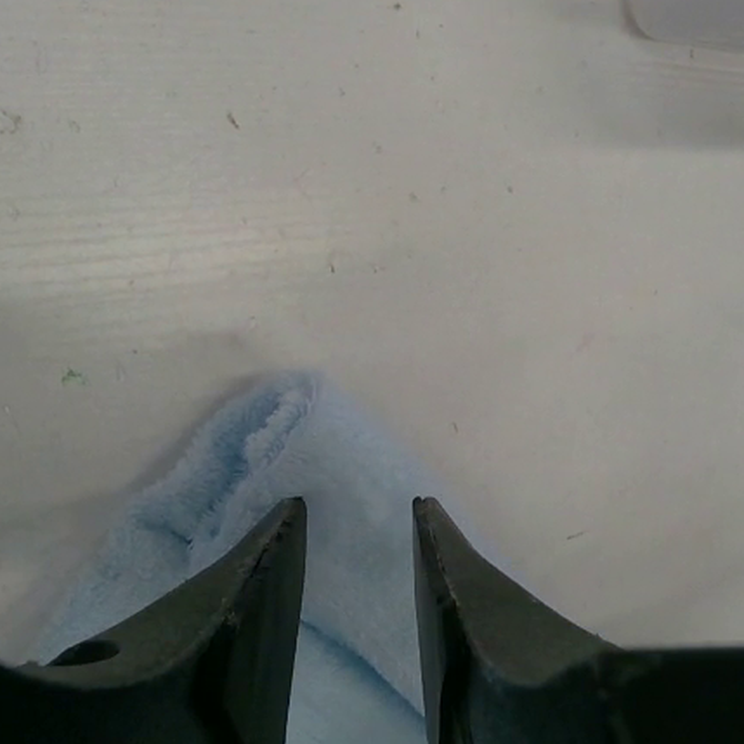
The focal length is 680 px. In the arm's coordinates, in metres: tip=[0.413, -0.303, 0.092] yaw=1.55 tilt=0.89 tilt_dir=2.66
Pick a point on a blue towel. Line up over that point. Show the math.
Blue towel: pixel (292, 437)
Spot straight below the gripper: (271, 465)
Gap right in the image ≈ 0.007 m
Gap up in the image ≈ 0.008 m
Image right, in the arm's axes = (cos(yaw), sin(yaw)) = (cos(1.55), sin(1.55)) = (0.021, 1.000)
Image up, in the arm's axes = (-sin(yaw), cos(yaw)) = (-1.000, 0.021)
Move = gap right * image right + gap up * image up = 0.007 * (0.021, 1.000) + 0.008 * (-1.000, 0.021) = (-0.008, 0.007) m
Target = tip + move = (0.413, -0.303) + (-0.008, 0.007) = (0.405, -0.296) m
Distance to move = sqrt((-0.008)^2 + 0.007^2) = 0.011 m
Lined up already (within 0.02 m)? 0.011 < 0.02, so yes
